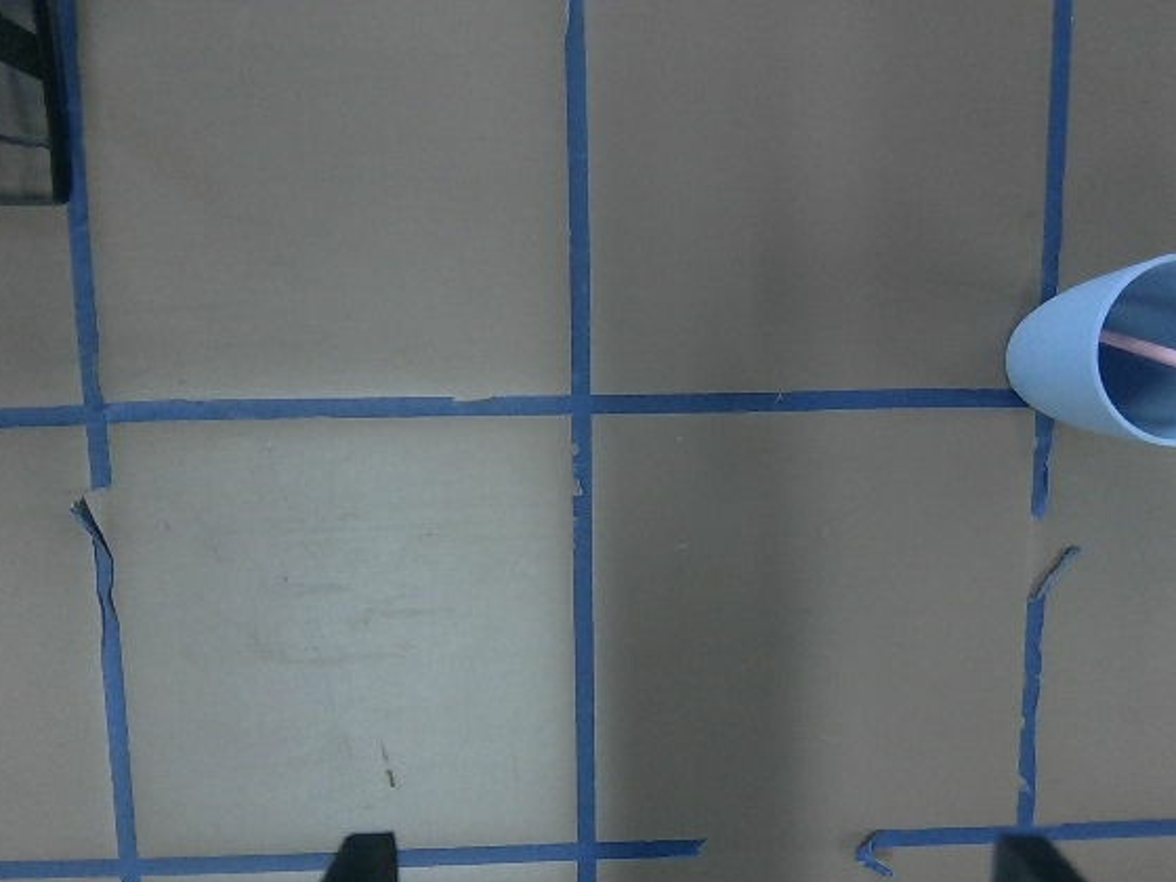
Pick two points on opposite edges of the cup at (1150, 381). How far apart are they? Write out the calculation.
True span ≈ 7.8 cm
Edges: (1115, 273), (1172, 447)
Apparent span = √((1172 - 1115)² + (447 - 273)²) = 183 px
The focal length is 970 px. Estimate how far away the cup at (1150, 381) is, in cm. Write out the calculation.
Depth = focal length × true span / apparent span = 970 × 7.8 / 183 = 41.3 cm
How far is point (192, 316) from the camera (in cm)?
47.9
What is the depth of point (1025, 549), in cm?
51.5
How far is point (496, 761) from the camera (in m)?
0.515
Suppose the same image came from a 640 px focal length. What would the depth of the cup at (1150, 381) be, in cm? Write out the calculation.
Depth = focal length × true span / apparent span = 640 × 7.8 / 183 = 27.3 cm
